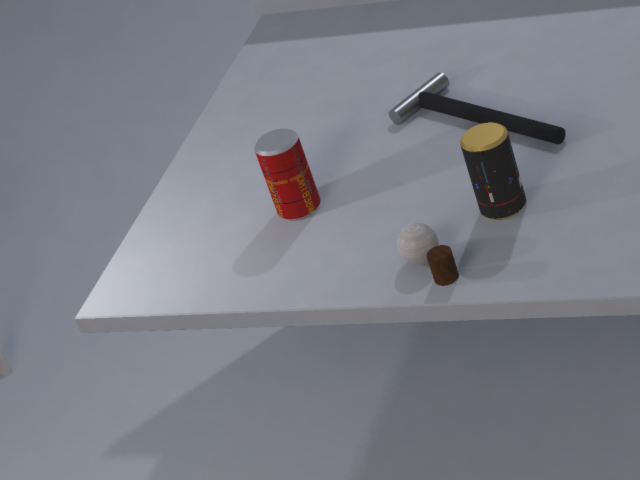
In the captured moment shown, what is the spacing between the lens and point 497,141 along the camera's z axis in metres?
2.592

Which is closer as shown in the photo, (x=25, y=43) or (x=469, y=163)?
(x=469, y=163)

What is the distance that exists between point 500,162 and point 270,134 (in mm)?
363

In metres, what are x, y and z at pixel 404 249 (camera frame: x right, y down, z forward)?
(0.113, 0.013, 2.597)

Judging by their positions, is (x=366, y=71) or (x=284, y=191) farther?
(x=366, y=71)

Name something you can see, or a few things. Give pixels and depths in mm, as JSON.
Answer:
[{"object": "cylinder", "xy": [442, 265], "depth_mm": 2551}, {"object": "can", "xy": [287, 174], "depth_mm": 2759}]

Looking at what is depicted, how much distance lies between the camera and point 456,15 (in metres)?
3.174

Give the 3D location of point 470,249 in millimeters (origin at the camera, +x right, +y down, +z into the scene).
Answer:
(204, 13, 2621)

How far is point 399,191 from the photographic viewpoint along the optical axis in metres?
2.790

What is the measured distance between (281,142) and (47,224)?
5.181 feet

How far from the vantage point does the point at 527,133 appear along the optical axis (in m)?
2.793

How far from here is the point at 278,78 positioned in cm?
317.4

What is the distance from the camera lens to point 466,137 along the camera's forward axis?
2.621 meters

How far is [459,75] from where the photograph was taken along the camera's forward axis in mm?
3011

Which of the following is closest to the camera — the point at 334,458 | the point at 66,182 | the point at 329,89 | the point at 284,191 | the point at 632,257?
the point at 632,257

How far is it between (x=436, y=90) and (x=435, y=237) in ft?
1.401

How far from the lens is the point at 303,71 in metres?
3.169

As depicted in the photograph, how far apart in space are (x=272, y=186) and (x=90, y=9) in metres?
2.422
